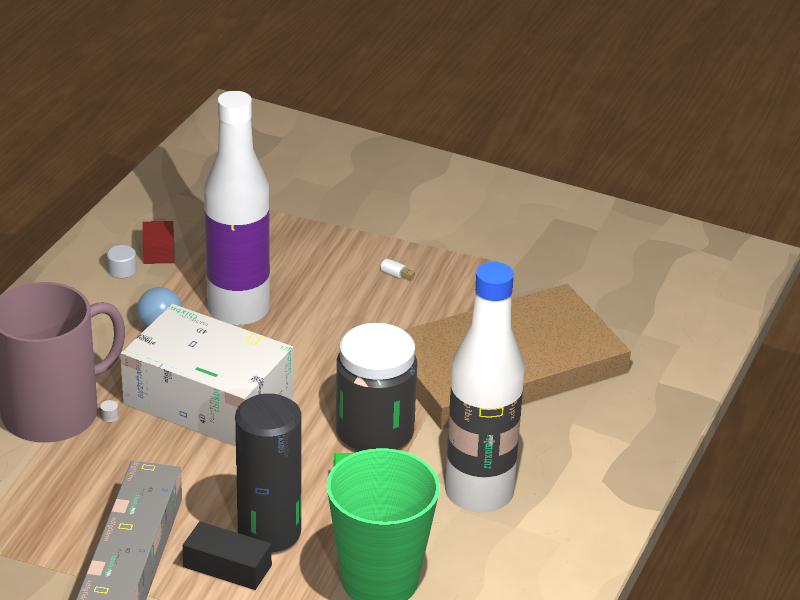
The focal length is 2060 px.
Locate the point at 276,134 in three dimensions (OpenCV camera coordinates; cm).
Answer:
(-13.4, -17.9, 223.1)

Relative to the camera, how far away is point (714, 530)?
2.750 m

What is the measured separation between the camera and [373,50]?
3.743 meters

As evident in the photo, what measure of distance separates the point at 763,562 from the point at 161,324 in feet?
3.735

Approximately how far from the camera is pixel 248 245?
6.256ft

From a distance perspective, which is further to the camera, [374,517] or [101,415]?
[101,415]

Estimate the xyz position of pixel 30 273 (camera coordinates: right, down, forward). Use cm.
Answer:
(-36.1, -2.6, 201.5)

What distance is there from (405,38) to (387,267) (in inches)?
71.39

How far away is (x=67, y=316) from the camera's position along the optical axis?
6.005 ft

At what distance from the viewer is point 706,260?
6.783 feet

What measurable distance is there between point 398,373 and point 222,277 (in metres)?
0.247

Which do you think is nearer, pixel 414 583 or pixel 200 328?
pixel 414 583

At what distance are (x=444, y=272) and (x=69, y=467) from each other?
447mm

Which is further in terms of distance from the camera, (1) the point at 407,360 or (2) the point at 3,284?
(2) the point at 3,284

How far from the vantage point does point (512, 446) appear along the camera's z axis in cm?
173.1

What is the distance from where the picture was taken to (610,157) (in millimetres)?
3479

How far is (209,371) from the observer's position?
71.14 inches
